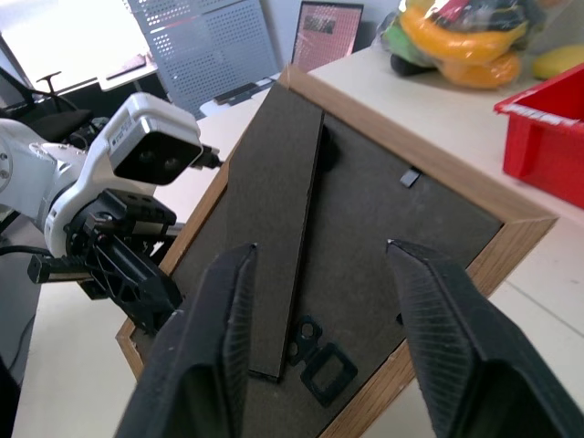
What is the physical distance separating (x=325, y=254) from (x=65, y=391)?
0.963 ft

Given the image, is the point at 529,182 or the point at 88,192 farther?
the point at 529,182

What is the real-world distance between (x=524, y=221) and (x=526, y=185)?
0.318 metres

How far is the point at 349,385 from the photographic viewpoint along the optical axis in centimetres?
12.4

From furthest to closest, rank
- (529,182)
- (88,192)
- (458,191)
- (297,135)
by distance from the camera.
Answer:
(529,182) → (88,192) → (297,135) → (458,191)

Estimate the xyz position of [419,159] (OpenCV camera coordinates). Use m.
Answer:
(0.046, -0.021, 0.126)

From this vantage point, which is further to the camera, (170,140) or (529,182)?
(529,182)

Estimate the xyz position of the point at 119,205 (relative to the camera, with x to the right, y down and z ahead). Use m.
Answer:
(-0.093, -0.007, 0.199)

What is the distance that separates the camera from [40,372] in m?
0.324

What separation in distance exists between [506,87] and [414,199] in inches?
19.33

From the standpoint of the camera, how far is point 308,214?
145 mm

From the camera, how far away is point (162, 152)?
190 millimetres

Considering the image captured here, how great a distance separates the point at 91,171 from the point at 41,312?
27.0cm

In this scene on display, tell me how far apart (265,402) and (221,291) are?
0.304 feet

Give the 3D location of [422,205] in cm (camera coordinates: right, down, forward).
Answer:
(4.4, -0.4, 11.6)

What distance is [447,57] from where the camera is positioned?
0.492m

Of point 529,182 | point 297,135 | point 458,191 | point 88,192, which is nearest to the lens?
point 458,191

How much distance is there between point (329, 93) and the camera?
152mm

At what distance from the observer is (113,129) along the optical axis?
18.8cm

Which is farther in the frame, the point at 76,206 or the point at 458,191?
the point at 76,206

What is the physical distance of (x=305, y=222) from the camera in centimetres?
14.1

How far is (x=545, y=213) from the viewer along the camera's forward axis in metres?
0.093

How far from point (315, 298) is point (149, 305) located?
82 mm
